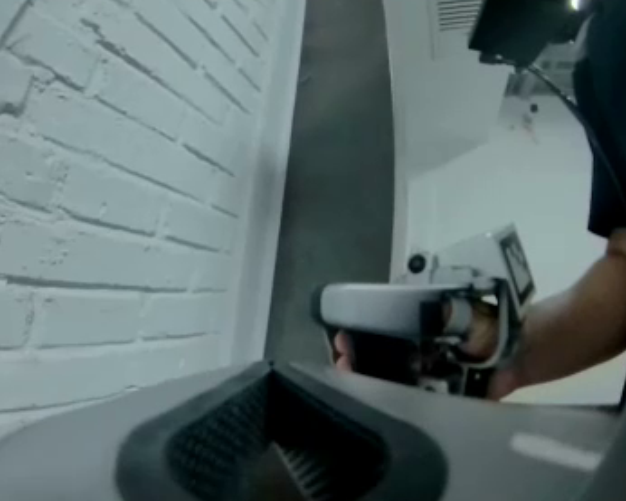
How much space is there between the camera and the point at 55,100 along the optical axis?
149mm

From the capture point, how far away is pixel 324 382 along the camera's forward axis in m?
0.10

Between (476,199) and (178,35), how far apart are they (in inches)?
122.09

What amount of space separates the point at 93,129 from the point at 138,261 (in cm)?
14.7

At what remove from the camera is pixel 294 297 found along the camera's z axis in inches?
19.06

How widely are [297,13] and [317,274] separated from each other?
27.60 inches

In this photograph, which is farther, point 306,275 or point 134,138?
point 306,275

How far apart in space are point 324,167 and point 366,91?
0.18m

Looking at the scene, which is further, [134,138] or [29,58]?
[134,138]

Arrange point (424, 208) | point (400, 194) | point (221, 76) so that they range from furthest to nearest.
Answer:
point (424, 208) > point (400, 194) > point (221, 76)

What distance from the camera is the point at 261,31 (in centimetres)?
44.4

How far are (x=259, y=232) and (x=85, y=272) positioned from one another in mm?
301

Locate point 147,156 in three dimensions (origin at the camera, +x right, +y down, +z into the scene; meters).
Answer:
(-0.180, -0.105, 0.254)

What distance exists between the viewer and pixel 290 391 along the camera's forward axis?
3.83 inches

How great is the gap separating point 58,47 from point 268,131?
1.231 ft

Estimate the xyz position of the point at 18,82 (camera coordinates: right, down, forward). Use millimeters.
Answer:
(-230, -136, 115)

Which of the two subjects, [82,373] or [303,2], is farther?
[303,2]

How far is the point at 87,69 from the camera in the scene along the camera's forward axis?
0.17m

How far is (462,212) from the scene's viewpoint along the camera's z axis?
2.76 metres

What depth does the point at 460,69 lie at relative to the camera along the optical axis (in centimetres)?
176.8

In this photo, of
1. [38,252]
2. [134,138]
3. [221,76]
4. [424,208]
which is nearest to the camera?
[38,252]

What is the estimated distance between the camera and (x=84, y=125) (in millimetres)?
180

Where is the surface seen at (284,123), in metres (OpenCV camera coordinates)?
(-0.052, -0.268, 0.540)
